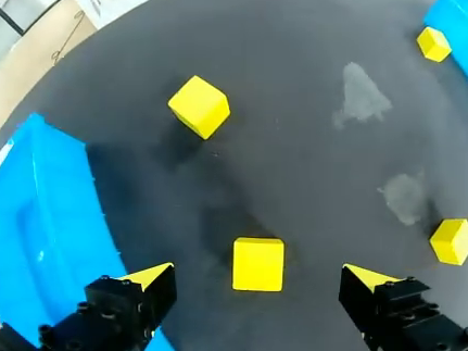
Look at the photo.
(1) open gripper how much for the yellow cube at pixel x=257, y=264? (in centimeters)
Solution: 3.0 cm.
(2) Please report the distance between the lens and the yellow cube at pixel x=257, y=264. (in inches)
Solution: 5.1 in.
